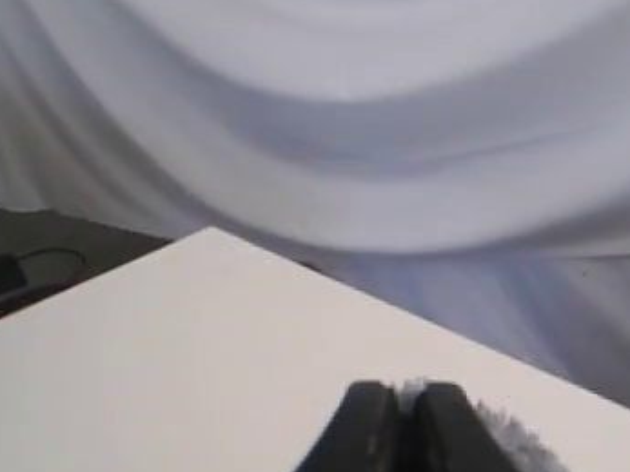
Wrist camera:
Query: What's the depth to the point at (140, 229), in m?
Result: Roughly 1.97 meters.
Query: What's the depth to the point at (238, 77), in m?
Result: Roughly 1.51 meters.
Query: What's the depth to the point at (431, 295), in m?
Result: Roughly 1.50 meters.
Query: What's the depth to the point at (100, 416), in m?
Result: Roughly 0.76 meters.
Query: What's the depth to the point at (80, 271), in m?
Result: Roughly 2.60 meters.
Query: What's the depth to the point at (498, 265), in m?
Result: Roughly 1.36 meters.
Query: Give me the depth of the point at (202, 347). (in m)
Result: 0.84 meters or so.
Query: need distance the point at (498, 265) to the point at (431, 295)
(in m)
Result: Looks like 0.17 meters.
